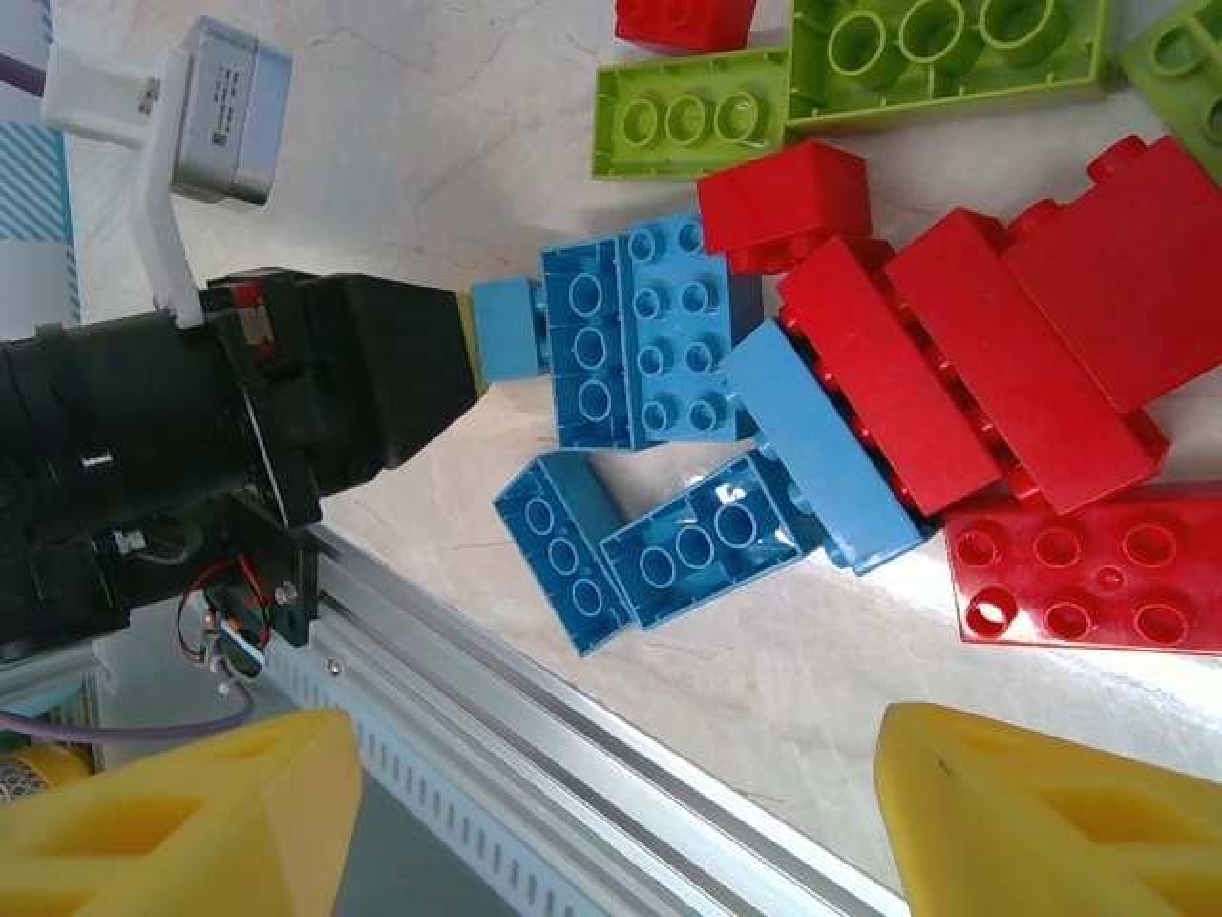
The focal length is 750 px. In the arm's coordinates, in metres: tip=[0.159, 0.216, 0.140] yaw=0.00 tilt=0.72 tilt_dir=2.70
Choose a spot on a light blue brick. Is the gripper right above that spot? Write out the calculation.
Light blue brick: pixel (558, 514)
Where the gripper would land: (890, 552)
Offset right in the picture: about -0.115 m
Offset up in the picture: about -0.010 m (measured in the arm's xy plane; from this camera angle, the point appears above the landing spot)
Picture right, in the arm's axes = (cos(yaw), sin(yaw)) = (cos(0.00), sin(0.00)) = (1.000, 0.000)
Picture up, in the arm's axes = (-sin(yaw), cos(yaw)) = (0.000, 1.000)
Move = offset right * picture right + offset up * picture up = -0.115 * (1.000, 0.000) + (-0.010) * (0.000, 1.000) = (-0.115, -0.010) m
Goal = tip + move = (0.159, 0.216) + (-0.115, -0.010) = (0.044, 0.206) m
Length of the move = sqrt((-0.115)^2 + (-0.010)^2) = 0.115 m
Lined up (within 0.02 m)? 0.115 >= 0.02, so no
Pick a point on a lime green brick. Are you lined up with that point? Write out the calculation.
Lime green brick: pixel (690, 115)
Where the gripper would land: (890, 552)
Offset right in the picture: about -0.067 m
Offset up in the picture: about 0.110 m
Picture right, in the arm's axes = (cos(yaw), sin(yaw)) = (cos(0.00), sin(0.00)) = (1.000, 0.000)
Picture up, in the arm's axes = (-sin(yaw), cos(yaw)) = (0.000, 1.000)
Move = offset right * picture right + offset up * picture up = -0.067 * (1.000, 0.000) + 0.110 * (0.000, 1.000) = (-0.067, 0.110) m
Goal = tip + move = (0.159, 0.216) + (-0.067, 0.110) = (0.092, 0.326) m
Length of the move = sqrt((-0.067)^2 + 0.110^2) = 0.129 m
Lined up (within 0.02 m)? 0.129 >= 0.02, so no
